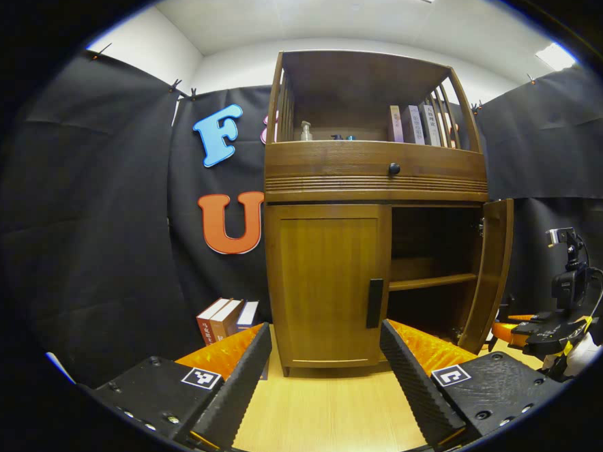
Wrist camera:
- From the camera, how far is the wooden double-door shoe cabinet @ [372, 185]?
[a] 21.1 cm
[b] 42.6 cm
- b
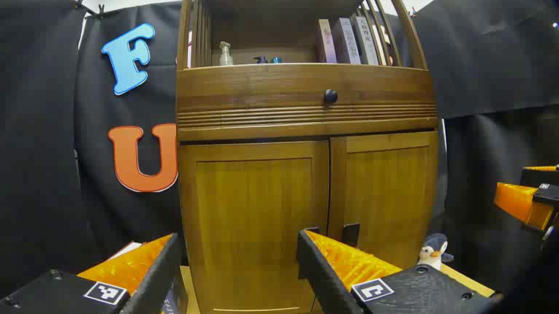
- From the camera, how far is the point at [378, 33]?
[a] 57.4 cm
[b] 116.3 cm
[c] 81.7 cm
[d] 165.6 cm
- a
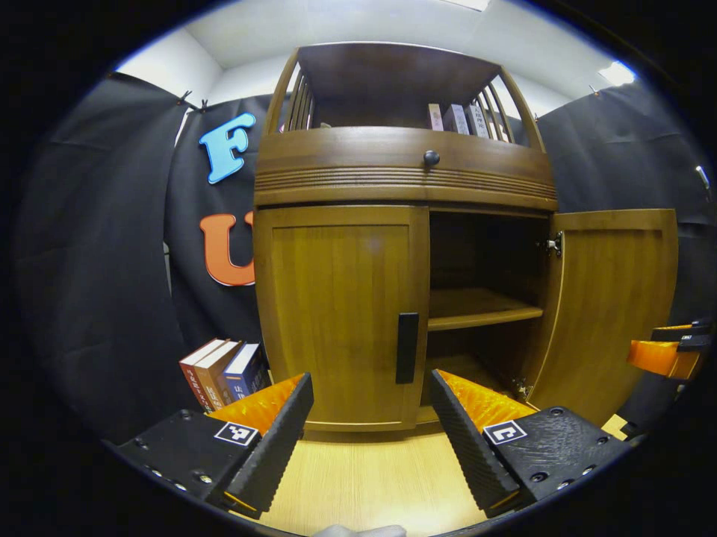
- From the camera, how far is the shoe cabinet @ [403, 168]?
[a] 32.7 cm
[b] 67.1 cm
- a
